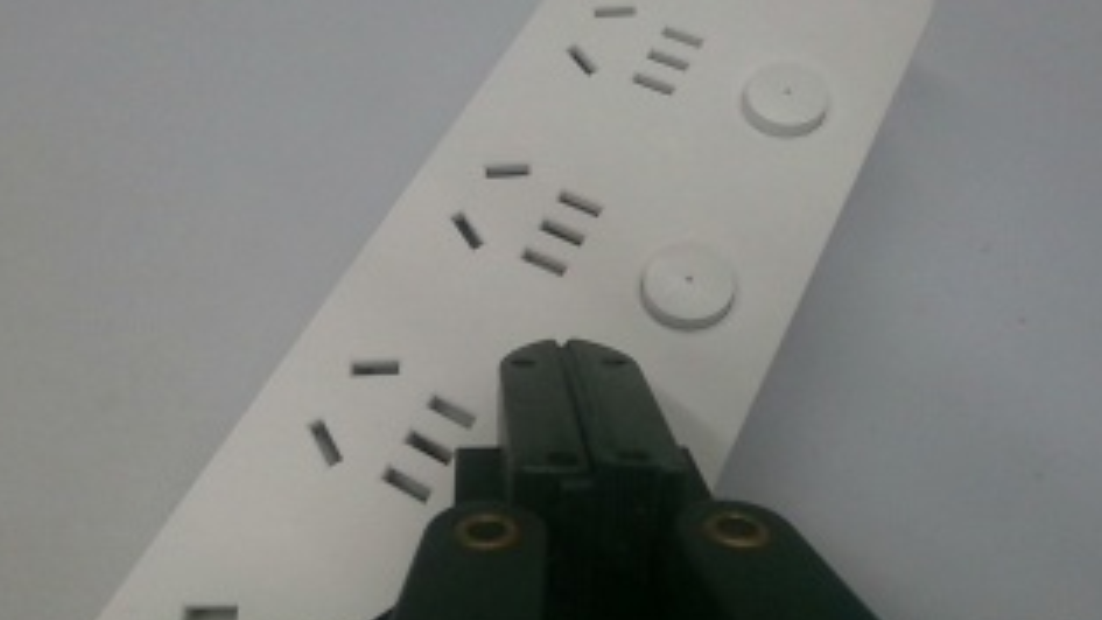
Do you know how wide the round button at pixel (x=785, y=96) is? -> Approximately 1.4 centimeters.
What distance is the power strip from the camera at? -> Approximately 12.7 centimeters.
